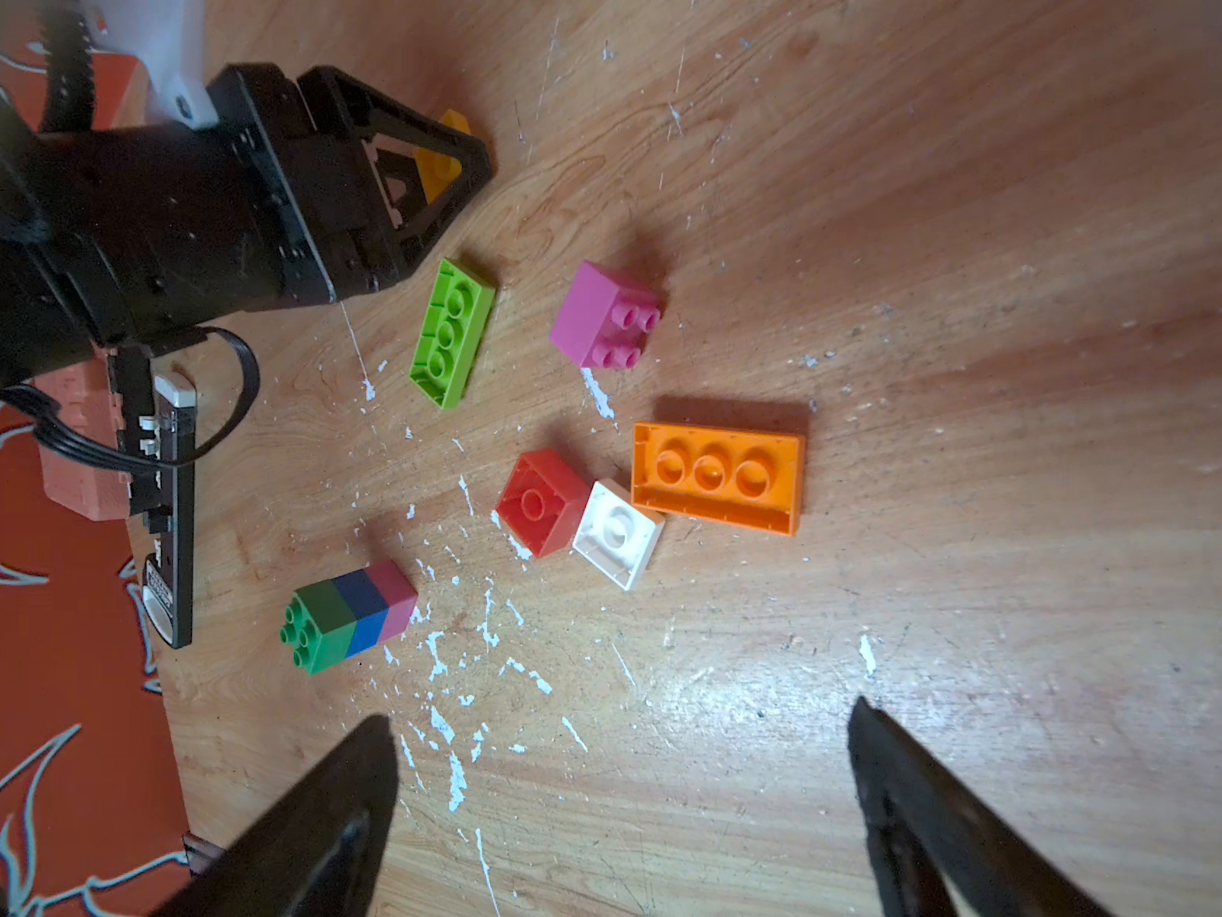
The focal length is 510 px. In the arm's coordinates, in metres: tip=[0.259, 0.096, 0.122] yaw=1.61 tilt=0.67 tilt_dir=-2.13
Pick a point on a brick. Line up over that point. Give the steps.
Brick: pixel (441, 155)
Spot straight below the gripper: (795, 568)
Gap right in the picture ≈ -0.163 m
Gap up in the picture ≈ 0.161 m
Picture right, in the arm's axes = (cos(yaw), sin(yaw)) = (cos(1.61), sin(1.61)) = (-0.039, 0.999)
Picture up, in the arm's axes = (-sin(yaw), cos(yaw)) = (-0.999, -0.039)
Move = gap right × picture right + gap up × picture up = -0.163 × (-0.039, 0.999) + 0.161 × (-0.999, -0.039) = (-0.154, -0.169) m
Target = tip + move = (0.259, 0.096) + (-0.154, -0.169) = (0.105, -0.073) m
Distance to move = √((-0.154)² + (-0.169)²) = 0.229 m
Lined up before moving (within 0.02 m)? 0.229 ≥ 0.02, so no
